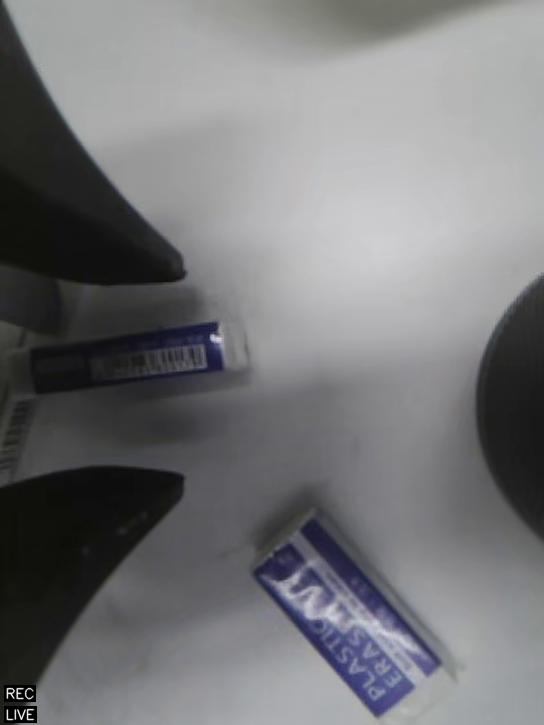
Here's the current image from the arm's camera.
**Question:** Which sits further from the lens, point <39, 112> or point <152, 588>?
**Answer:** point <152, 588>

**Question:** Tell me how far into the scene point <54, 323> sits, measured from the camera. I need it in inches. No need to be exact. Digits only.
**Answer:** 6

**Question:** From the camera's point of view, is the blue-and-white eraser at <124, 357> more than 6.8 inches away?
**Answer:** no

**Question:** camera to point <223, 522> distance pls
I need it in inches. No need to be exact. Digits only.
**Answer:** 5

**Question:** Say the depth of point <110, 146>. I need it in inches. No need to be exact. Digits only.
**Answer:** 6

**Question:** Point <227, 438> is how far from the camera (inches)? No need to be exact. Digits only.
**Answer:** 5

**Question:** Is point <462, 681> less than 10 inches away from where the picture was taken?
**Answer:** yes

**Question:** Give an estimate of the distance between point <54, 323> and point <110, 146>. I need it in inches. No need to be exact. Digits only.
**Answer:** 2

